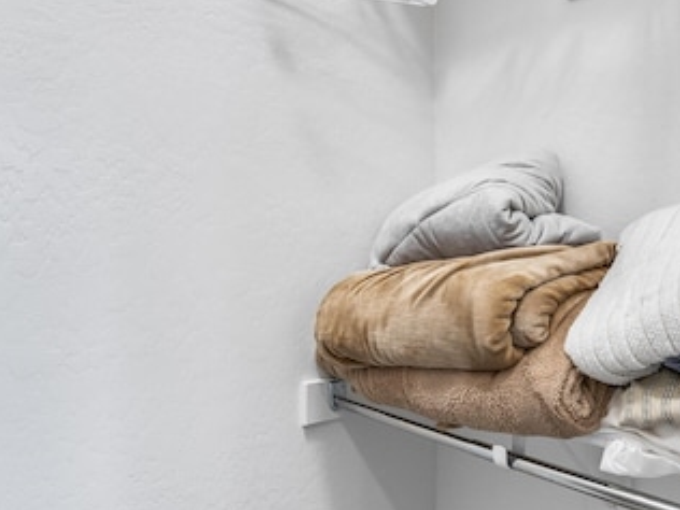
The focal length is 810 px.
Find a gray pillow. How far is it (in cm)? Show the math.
Pixel: (483, 214)
Endpoints: (373, 242), (562, 196)
Apparent size = √((562 − 373)² + (242 − 196)²) = 195 px
Real size ≈ 28.8 cm
Distance from the camera = focal length × real size ÷ apparent size = 810 × 28.8 ÷ 195 = 119.6 cm
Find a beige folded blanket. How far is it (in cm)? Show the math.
Pixel: (452, 308)
Endpoints: (317, 341), (605, 272)
Apparent size = √((605 − 317)² + (341 − 272)²) = 296 px
Real size ≈ 37.9 cm
Distance from the camera = focal length × real size ÷ apparent size = 810 × 37.9 ÷ 296 = 103.7 cm
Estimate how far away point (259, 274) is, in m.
1.300
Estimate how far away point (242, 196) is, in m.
1.277
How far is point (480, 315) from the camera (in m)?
0.968
